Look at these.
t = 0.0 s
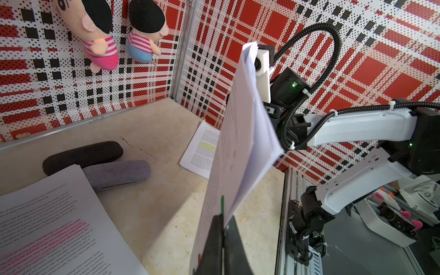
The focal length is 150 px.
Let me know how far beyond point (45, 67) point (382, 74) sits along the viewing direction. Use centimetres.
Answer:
11.8 centimetres
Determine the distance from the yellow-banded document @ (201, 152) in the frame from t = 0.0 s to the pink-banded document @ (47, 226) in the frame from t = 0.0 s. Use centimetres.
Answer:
42.9 centimetres
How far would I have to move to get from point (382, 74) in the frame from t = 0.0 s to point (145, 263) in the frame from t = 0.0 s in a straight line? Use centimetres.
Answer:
85.5 centimetres
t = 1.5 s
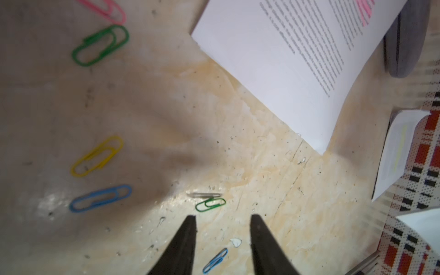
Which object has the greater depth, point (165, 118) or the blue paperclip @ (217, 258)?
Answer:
the blue paperclip @ (217, 258)
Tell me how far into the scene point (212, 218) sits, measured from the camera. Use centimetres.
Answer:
13.4 centimetres
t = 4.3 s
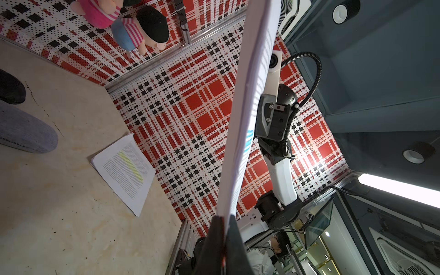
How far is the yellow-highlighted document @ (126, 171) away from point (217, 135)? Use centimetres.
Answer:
44.4 centimetres
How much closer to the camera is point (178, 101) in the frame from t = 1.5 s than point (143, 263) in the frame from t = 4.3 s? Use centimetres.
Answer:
32.2 centimetres
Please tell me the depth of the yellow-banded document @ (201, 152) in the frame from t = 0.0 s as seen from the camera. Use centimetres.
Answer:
62.6 centimetres
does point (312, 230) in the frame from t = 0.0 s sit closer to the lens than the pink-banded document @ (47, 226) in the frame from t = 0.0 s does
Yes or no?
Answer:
no
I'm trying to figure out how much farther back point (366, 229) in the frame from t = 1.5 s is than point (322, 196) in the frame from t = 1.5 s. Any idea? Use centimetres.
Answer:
17.1 centimetres
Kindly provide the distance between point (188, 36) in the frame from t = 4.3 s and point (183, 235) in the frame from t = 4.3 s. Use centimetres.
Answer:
86.3 centimetres
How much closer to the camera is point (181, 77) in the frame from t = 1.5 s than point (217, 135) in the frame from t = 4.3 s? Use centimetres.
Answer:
74.2 centimetres
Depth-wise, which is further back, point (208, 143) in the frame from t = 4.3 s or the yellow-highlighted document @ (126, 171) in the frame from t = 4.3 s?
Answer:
point (208, 143) in the frame from t = 4.3 s
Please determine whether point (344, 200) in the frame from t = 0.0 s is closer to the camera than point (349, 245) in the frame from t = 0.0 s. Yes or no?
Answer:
yes
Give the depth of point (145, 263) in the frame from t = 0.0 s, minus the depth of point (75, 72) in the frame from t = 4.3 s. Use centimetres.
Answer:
-28.7 centimetres
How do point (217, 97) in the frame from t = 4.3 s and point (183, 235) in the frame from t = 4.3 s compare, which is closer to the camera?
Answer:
point (183, 235) in the frame from t = 4.3 s
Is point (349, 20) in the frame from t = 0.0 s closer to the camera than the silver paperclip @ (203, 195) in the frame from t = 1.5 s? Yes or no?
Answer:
no
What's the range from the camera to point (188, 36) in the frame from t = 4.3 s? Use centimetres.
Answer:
72.8 centimetres
